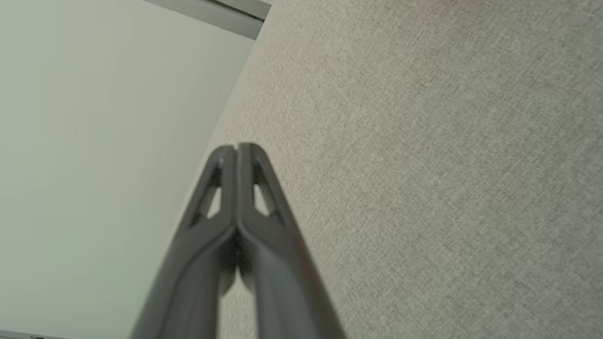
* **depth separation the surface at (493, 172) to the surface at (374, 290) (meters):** 0.045
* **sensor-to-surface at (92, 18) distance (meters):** 0.739
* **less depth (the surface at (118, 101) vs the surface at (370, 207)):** surface at (370, 207)
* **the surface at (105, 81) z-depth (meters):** 0.815
